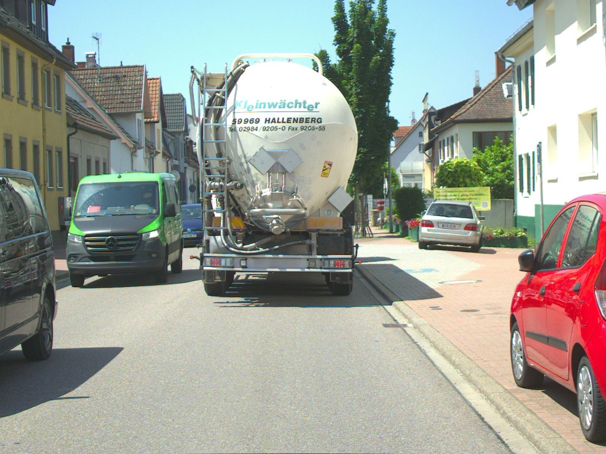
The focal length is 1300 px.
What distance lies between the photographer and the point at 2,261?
1072 cm

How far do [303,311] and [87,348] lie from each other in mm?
5076

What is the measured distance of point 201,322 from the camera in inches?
679

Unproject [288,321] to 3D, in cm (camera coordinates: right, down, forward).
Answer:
(-20, 126, 1749)

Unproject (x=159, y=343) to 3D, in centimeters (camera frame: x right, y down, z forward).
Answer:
(-161, 130, 1455)

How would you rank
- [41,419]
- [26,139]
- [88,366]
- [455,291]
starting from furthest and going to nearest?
[26,139], [455,291], [88,366], [41,419]

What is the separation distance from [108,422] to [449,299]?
448 inches

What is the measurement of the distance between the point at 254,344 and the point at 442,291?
27.1 ft

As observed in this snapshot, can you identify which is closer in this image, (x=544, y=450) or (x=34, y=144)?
(x=544, y=450)

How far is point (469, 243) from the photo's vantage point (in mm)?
37480

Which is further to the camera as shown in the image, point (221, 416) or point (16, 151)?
point (16, 151)

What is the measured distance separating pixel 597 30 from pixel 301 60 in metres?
8.65

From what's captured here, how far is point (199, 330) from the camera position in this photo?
629 inches

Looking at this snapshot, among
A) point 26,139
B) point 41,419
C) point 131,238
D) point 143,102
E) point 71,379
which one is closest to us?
point 41,419

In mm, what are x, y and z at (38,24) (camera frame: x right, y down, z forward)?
(-9177, -7008, 44914)

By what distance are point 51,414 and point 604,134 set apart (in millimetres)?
18973

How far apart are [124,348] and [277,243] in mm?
5671

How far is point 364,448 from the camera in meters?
8.27

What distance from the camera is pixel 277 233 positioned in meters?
19.9

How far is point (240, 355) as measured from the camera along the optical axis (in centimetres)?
1338

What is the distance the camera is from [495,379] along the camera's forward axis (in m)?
11.1

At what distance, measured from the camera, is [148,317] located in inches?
711

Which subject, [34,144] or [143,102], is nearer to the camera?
[34,144]
